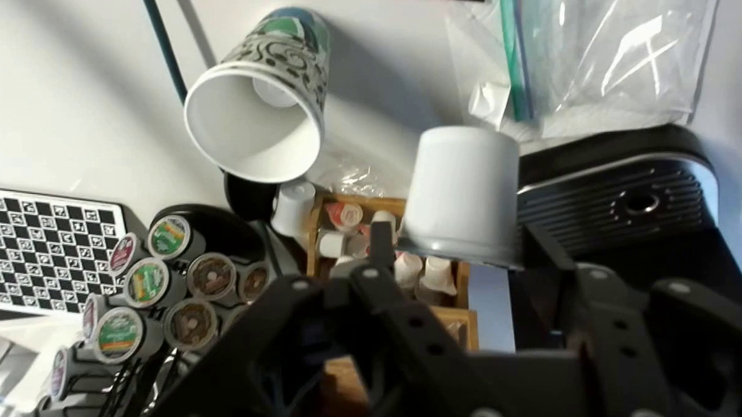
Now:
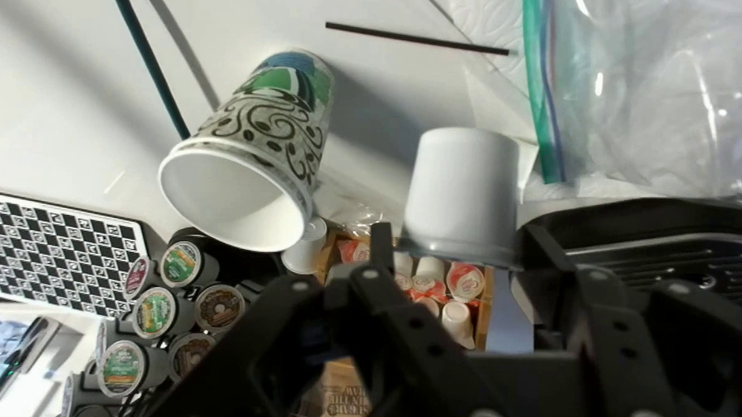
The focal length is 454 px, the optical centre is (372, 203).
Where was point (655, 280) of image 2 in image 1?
[612, 205]
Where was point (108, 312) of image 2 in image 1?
[80, 308]
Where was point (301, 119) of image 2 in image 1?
[310, 57]
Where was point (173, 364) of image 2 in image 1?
[170, 327]
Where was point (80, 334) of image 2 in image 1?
[35, 353]
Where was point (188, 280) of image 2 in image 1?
[178, 252]
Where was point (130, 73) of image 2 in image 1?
[127, 38]
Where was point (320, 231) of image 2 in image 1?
[309, 194]
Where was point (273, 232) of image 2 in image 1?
[285, 164]
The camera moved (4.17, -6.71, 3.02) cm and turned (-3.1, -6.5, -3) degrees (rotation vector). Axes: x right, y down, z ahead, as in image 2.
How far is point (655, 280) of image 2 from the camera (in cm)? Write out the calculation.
Match in image 1: (612, 205)
Lens distortion: small
Corrected for the turn = (612, 205) rotated by (3.1, 6.5, 3) degrees = (683, 195)
Disparity in y = 195 - 280 = -85 px
Pixels from centre = 195 - 203 = -8 px
Depth = (focal length · move down - pixels from centre · move ahead) / disparity = (454 · (-6.71) - (-8) · 3.02) / (-85) = (-3046.34 - (-24.16)) / (-85) = -3022.18 / (-85) = 35.6 cm
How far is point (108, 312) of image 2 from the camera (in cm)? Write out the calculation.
Match in image 1: (80, 308)
Lens distortion: small
Corrected for the turn = (80, 308) rotated by (3.1, 6.5, 3) degrees = (146, 264)
Disparity in y = 264 - 312 = -48 px
Pixels from centre = 264 - 203 = 61 px
Depth = (focal length · move down - pixels from centre · move ahead) / disparity = (454 · (-6.71) - 61 · 3.02) / (-48) = (-3046.34 - 184.22) / (-48) = -3230.56 / (-48) = 67.3 cm
